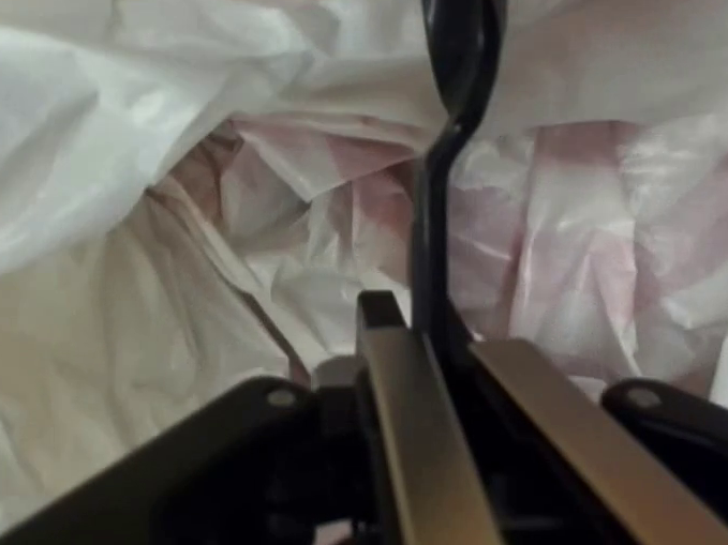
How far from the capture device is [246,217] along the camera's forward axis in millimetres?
257

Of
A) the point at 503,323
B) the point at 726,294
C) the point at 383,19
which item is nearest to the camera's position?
the point at 383,19

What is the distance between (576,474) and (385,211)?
14.8 centimetres

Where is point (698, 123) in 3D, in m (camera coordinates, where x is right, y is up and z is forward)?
(0.086, 0.039, 0.216)

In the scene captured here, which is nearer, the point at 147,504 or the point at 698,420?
the point at 147,504

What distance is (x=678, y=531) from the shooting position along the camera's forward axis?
0.090m

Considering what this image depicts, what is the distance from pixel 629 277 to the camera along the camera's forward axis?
0.231m

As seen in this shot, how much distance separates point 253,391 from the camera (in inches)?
4.66

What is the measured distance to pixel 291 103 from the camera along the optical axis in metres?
0.209

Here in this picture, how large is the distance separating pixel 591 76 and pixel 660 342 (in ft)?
0.256

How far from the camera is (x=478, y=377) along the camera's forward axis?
138mm

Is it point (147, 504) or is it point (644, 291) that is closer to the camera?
point (147, 504)

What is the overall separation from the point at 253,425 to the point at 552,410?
43mm

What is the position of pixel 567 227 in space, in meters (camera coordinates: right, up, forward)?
(0.057, 0.013, 0.232)

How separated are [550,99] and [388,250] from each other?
65mm

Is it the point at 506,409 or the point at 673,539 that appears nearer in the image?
the point at 673,539

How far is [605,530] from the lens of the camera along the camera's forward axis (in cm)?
9.5

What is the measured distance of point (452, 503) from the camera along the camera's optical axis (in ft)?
0.297

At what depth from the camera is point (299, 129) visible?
228 millimetres

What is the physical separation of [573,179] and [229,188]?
0.104 metres

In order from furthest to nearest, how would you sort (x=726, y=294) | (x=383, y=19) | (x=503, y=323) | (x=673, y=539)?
(x=503, y=323) → (x=726, y=294) → (x=383, y=19) → (x=673, y=539)

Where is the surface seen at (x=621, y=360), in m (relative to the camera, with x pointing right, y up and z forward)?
(0.072, -0.025, 0.236)

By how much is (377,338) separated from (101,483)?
63 mm
